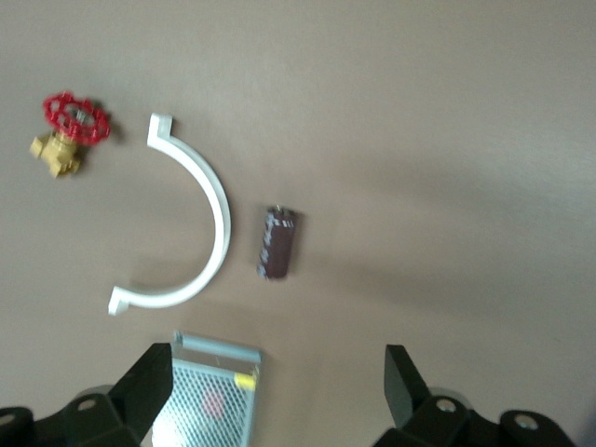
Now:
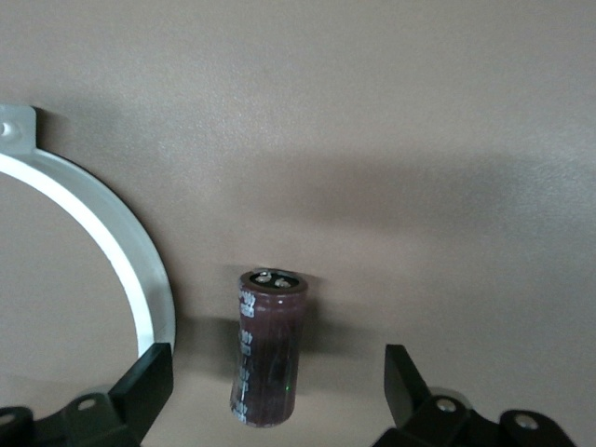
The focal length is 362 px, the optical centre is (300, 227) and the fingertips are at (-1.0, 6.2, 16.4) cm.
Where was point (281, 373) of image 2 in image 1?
[283, 255]
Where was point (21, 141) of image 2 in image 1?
[166, 133]
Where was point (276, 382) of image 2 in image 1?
[280, 258]
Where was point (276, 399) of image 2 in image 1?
[280, 266]
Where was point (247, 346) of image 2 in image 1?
[268, 241]
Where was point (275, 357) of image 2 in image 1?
[281, 247]
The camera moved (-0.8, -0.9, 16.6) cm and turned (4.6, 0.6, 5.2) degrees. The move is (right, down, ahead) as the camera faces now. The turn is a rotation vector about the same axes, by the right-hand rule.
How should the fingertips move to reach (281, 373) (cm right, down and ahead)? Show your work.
Match in image 1: (283, 255)
Lens distortion: small
Without the rotation = (283, 255) rotated by (-4.6, -0.6, -5.2) degrees = (283, 286)
Shift in y = 286 − 373 = -87 px
Pixels from centre = 286 − 227 = 59 px
Depth = (focal length × move down − pixels from centre × move ahead) / shift = (362 × (-0.9) − 59 × 16.6) / (-87) = (-325.8 − 979.4) / (-87) = -1305.2 / (-87) = 15.0 cm
Right of the camera = (x − centre x) × depth / focal length = (281 − 300) × 15.0 / 362 = -0.8 cm
Down from the camera = (y − centre y) × depth / focal length = (373 − 227) × 15.0 / 362 = 6.0 cm
Offset = (right, down, depth) − fingertips = (-0.8, 6.0, 15.0) − (-1.0, 6.2, 16.4) = (0.2, -0.2, -1.4) cm
Would the fingertips close on that exact spot? yes
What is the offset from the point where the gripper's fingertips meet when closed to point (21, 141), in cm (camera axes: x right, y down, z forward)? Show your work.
Match in image 1: (166, 133)
Lens distortion: small
Without the rotation = (166, 133) rotated by (-4.6, -0.6, -5.2) degrees = (157, 176)
Shift in x = 157 − 21 = 136 px
Pixels from centre = 157 − 300 = -143 px
Depth = (focal length × move right − pixels from centre × move ahead) / shift = (362 × (-0.8) − (-143) × 16.6) / 136 = (-289.6 − (-2373.8)) / 136 = 2084.2 / 136 = 15.3 cm
Right of the camera = (x − centre x) × depth / focal length = (21 − 300) × 15.3 / 362 = -11.8 cm
Down from the camera = (y − centre y) × depth / focal length = (141 − 227) × 15.3 / 362 = -3.6 cm
Offset = (right, down, depth) − fingertips = (-11.8, -3.6, 15.3) − (-1.0, 6.2, 16.4) = (-10.8, -9.8, -1.1) cm
Would the fingertips close on that exact spot? no
